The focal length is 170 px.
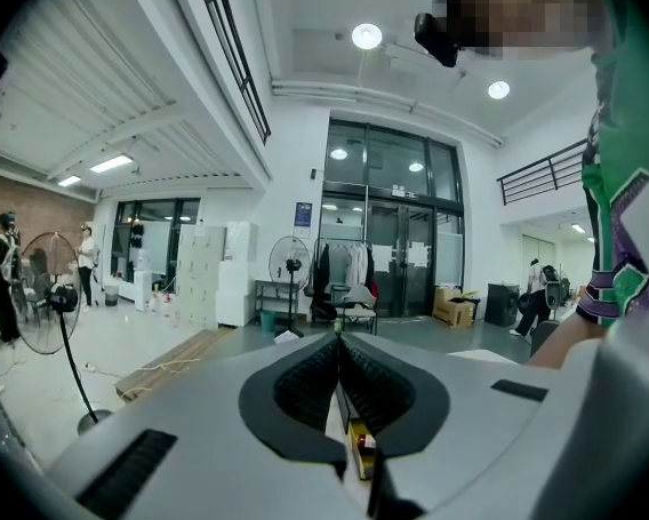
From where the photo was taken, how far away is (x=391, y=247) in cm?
378.7

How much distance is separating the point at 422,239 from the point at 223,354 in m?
4.471

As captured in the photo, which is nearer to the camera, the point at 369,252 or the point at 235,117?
the point at 235,117

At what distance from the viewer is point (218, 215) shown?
318.8 cm

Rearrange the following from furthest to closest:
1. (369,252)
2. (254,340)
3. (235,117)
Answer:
(369,252), (254,340), (235,117)

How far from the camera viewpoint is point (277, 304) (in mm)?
3210

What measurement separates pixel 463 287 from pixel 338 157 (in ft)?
15.571

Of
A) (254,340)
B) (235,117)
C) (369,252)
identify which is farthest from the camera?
(369,252)

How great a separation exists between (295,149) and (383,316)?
4238 mm

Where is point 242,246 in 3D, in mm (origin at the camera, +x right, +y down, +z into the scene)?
(-1407, -225, 2835)

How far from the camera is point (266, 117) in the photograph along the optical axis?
3.045 metres

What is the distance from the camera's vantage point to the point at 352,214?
3.693 m

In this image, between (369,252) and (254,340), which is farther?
(369,252)

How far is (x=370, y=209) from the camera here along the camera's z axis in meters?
3.738

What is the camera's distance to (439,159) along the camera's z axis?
3.899m

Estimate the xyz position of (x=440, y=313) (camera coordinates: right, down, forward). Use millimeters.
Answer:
(2668, 1287, 3450)

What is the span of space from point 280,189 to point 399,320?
378.5 cm

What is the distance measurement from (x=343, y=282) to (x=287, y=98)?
15.290 feet

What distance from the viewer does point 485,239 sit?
3.591m

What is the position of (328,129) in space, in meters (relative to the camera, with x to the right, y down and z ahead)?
(0.053, -2.967, 3.337)

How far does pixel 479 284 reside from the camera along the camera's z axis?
11.855ft

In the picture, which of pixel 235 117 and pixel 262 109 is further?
pixel 262 109

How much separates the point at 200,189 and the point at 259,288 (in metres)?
2.586
